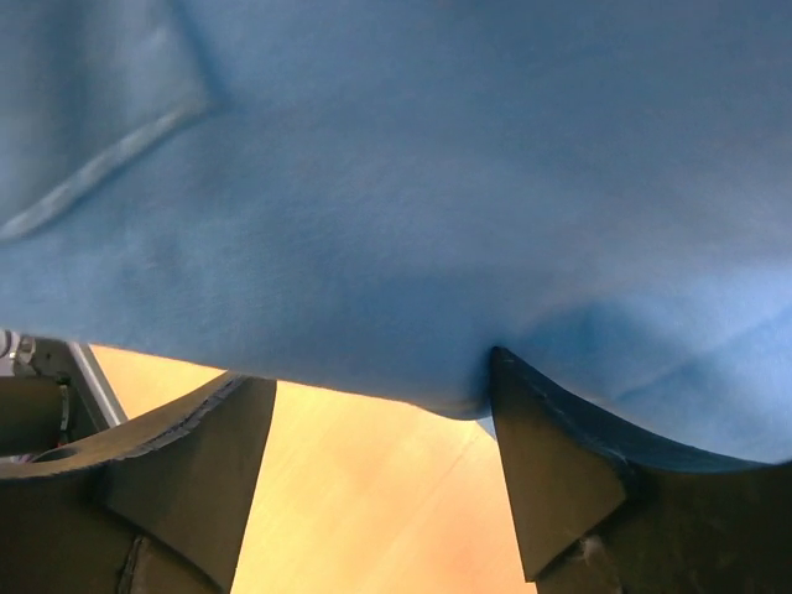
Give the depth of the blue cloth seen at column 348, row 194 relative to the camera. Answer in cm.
11.1cm

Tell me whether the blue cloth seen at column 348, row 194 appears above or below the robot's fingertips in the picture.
above

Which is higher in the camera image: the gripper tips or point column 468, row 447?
the gripper tips

